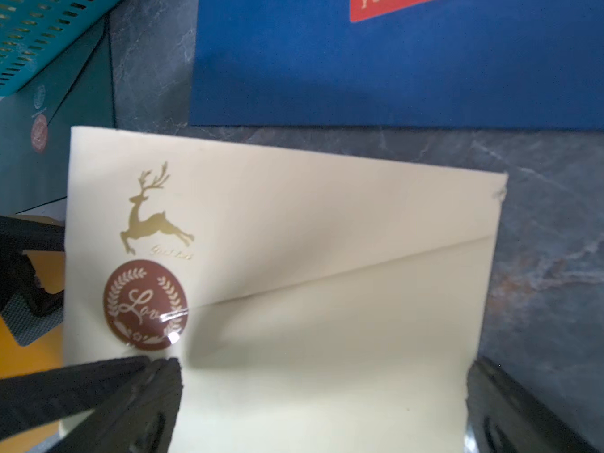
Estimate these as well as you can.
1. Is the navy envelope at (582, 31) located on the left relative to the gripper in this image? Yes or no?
no
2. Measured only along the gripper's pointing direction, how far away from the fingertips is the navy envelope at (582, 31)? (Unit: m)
0.033 m
